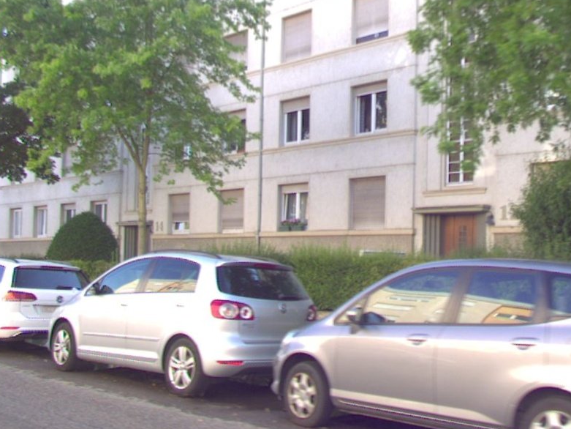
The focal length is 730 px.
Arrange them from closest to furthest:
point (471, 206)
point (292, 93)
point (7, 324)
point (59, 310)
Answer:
point (59, 310), point (7, 324), point (471, 206), point (292, 93)

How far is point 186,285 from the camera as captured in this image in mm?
8149

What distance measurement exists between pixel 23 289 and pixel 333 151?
14839 millimetres

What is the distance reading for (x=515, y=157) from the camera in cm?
1954

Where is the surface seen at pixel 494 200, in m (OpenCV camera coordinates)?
(5.93, -0.37, 20.10)

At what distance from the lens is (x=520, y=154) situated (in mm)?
19460

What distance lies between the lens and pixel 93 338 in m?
9.30

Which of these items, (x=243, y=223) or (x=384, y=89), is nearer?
(x=384, y=89)

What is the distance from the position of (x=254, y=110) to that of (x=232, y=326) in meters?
21.0

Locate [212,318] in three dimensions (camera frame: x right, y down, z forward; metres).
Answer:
(-0.74, 1.06, 7.71)

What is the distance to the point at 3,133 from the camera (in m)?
32.0

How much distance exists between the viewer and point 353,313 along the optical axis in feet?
20.5

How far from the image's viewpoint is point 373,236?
23.3m

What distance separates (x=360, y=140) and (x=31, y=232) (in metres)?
24.5

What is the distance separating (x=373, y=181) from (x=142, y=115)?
916 centimetres

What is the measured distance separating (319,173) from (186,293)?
17.5m

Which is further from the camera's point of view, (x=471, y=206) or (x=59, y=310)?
(x=471, y=206)

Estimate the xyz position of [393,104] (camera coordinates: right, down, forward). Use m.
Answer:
(3.46, -3.38, 22.97)

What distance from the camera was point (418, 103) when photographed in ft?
73.3

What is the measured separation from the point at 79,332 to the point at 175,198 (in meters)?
22.7

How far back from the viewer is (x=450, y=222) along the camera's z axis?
21.8 meters

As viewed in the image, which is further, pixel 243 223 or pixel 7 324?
pixel 243 223

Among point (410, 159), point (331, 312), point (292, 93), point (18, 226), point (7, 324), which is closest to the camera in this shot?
point (331, 312)
